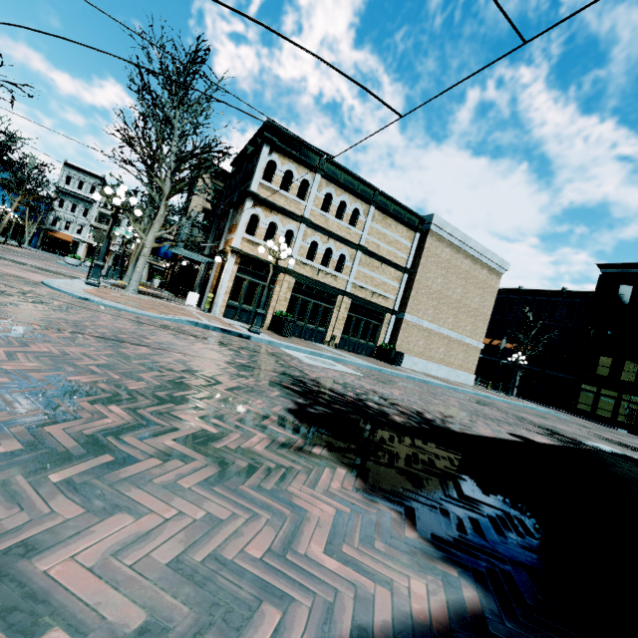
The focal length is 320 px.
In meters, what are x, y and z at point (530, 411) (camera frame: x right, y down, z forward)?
(11.47, 4.99, 17.27)

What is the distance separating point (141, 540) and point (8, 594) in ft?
1.29

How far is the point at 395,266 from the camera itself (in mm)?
20469

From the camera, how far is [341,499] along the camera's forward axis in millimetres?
2037

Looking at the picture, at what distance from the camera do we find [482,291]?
25.3 m

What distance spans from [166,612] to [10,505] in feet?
2.58

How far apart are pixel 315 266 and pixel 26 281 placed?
1217cm

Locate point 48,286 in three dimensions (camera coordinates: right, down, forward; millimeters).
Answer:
(-7145, -855, 8422)

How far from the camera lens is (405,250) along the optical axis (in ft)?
68.1

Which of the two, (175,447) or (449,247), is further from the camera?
(449,247)

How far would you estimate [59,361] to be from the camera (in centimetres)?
304

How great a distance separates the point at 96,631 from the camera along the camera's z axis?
91 centimetres

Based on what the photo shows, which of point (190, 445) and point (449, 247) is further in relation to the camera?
point (449, 247)

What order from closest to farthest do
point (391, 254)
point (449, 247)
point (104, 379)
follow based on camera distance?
point (104, 379), point (391, 254), point (449, 247)

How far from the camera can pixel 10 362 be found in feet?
8.75

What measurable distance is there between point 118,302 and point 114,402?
8345 millimetres

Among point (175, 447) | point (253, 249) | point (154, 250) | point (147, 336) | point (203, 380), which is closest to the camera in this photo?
point (175, 447)

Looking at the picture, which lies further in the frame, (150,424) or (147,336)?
(147,336)

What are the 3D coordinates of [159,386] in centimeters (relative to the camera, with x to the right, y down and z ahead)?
(-159, 67, 319)

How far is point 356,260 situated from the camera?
61.8ft

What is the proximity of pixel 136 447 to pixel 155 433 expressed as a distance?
247 mm

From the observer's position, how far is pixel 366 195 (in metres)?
18.6

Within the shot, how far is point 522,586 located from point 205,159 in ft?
49.9
